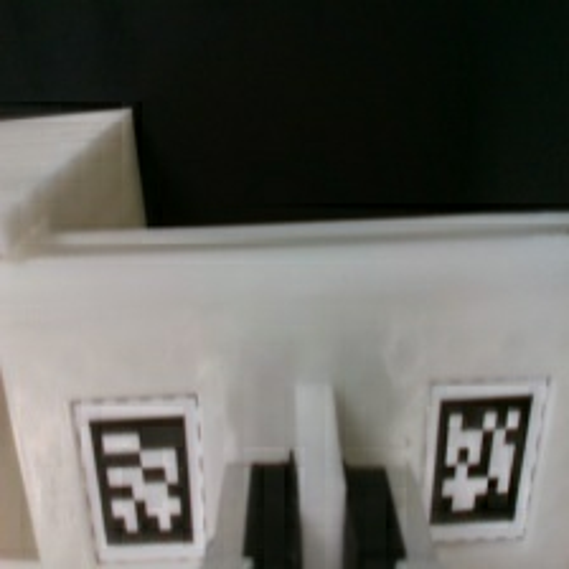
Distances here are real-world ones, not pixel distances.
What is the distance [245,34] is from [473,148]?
0.232 ft

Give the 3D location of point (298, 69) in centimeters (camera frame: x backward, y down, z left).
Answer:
(-11.8, -3.5, -0.3)

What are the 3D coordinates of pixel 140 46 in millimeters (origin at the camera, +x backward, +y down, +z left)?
(-119, -39, 43)

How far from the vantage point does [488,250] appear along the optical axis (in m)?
0.097

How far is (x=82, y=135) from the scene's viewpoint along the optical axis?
118mm

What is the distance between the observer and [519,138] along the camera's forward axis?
0.394 feet

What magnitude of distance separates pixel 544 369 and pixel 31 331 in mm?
132

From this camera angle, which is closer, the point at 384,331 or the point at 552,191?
the point at 384,331

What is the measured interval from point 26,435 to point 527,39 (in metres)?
0.152

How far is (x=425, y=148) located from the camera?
0.400 ft

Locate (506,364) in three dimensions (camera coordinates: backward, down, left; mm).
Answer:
(-105, 12, -57)

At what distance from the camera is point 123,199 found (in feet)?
0.403

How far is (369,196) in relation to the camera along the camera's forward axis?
0.413 ft

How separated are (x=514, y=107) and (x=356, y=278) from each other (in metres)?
0.060

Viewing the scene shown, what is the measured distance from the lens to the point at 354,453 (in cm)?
11.1

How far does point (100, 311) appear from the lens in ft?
0.329

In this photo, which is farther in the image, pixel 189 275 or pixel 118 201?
pixel 118 201

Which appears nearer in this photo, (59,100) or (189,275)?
(189,275)

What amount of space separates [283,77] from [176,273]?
0.153ft

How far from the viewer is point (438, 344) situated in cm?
10.4

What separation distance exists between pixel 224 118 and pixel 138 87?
0.026 m
